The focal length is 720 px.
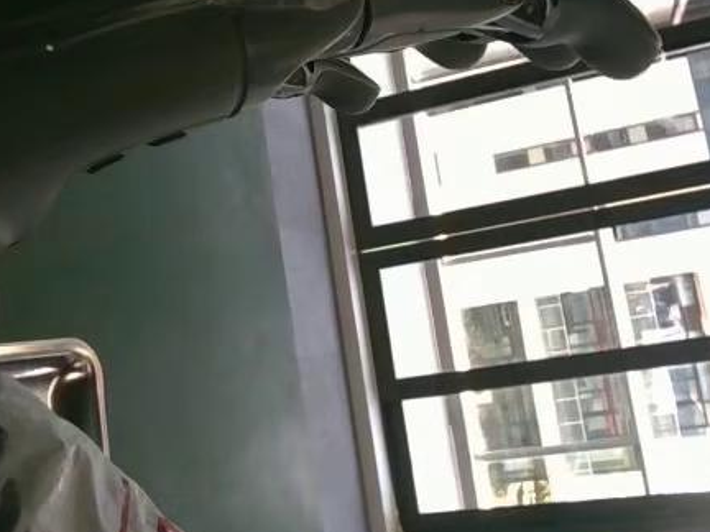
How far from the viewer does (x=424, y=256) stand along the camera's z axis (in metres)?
3.259

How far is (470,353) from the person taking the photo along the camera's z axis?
124.04 inches

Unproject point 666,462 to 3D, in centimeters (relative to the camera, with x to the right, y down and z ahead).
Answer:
(121.7, 76.5, 276.0)

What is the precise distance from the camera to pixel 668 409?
2762 mm

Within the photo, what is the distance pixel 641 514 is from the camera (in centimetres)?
275.7

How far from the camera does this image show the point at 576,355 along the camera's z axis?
9.629ft

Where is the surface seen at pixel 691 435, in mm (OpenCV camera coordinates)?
(1300, 656, 2720)

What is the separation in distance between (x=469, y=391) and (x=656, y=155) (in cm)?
127.8

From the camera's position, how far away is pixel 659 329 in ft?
9.135

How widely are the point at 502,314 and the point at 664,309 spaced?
0.667 metres

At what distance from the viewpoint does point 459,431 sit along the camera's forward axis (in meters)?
3.170

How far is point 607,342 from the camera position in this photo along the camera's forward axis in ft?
9.445

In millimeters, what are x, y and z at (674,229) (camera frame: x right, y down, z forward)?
(1274, -147, 2765)

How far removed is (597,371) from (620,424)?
0.222 m

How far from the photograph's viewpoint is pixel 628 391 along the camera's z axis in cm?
283.5
